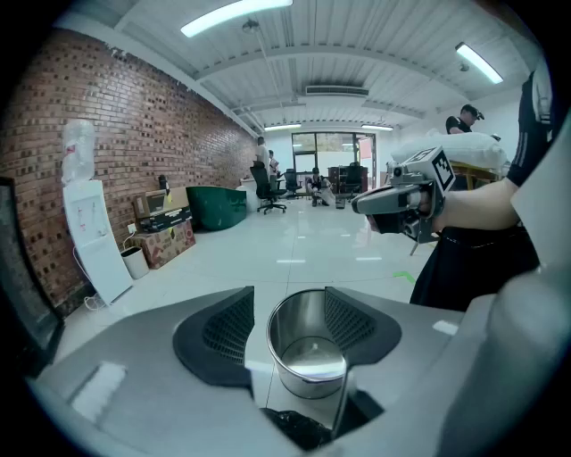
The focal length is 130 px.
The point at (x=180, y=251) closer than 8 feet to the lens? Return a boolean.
true
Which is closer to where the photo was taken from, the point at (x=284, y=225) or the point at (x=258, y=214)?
the point at (x=284, y=225)
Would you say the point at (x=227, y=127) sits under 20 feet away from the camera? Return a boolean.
true
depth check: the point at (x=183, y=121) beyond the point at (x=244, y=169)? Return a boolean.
false
